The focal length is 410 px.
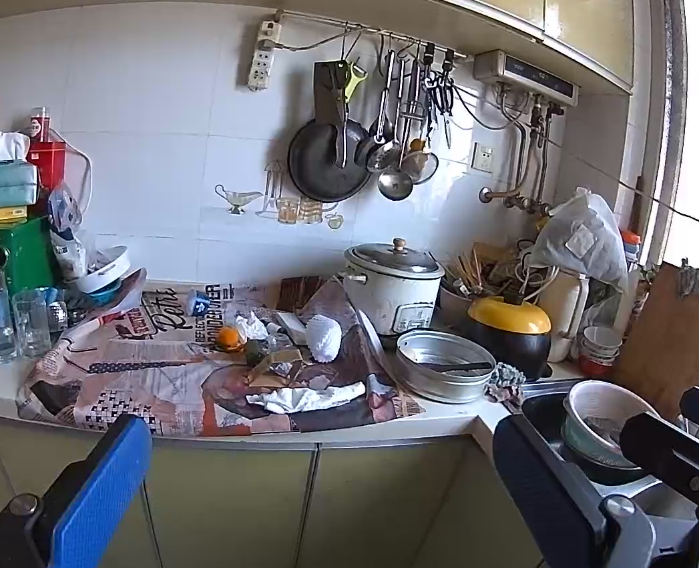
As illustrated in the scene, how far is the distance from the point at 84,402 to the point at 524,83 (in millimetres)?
1320

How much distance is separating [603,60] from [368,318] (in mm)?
985

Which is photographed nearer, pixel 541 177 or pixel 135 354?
pixel 135 354

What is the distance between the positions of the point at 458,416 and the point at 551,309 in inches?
18.63

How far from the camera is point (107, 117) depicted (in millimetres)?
890

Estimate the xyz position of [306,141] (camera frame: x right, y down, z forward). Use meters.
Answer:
(-0.105, -0.361, 0.990)

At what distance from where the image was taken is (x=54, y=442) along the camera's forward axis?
0.565m

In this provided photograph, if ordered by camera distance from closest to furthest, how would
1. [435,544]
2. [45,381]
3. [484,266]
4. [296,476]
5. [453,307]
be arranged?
[45,381] < [296,476] < [435,544] < [453,307] < [484,266]

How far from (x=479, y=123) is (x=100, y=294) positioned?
3.838ft

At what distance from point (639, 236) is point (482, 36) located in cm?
77.7

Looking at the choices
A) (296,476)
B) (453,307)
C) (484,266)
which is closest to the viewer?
(296,476)

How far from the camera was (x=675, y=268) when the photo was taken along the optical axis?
0.833 metres

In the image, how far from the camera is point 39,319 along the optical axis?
2.159ft

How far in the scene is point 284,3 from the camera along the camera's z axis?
861mm

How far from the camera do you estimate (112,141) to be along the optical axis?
0.916 metres

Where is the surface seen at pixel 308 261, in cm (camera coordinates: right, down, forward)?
(-11.6, -6.4, 117.3)

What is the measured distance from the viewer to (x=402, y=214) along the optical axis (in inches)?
47.37

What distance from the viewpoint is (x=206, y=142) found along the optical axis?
3.257 ft

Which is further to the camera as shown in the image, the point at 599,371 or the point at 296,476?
the point at 599,371

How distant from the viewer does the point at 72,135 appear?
871 millimetres

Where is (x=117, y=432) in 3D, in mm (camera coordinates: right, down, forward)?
(-62, 39, 92)

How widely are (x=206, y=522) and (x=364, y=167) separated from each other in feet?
3.094

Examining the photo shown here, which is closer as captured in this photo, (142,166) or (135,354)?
(135,354)
